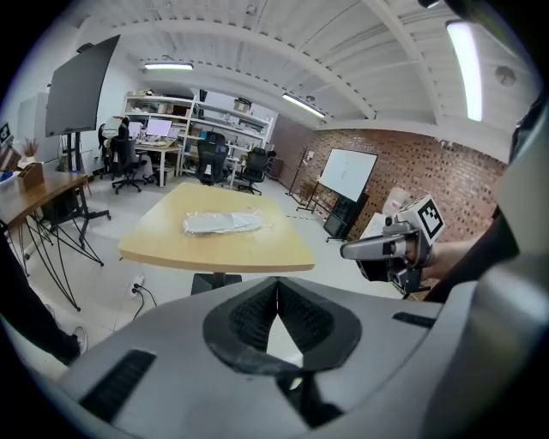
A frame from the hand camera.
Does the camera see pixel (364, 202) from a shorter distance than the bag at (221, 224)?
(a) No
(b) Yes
(a) No
